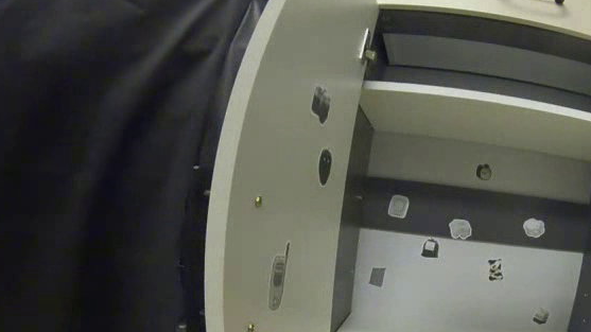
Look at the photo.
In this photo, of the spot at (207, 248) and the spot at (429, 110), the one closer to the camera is the spot at (207, 248).
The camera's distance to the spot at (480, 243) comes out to 58.1cm.
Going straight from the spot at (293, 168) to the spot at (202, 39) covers 66.8cm.
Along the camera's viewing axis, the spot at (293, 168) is 27.4cm out.
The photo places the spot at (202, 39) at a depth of 77.8cm.
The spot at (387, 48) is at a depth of 63.5cm.
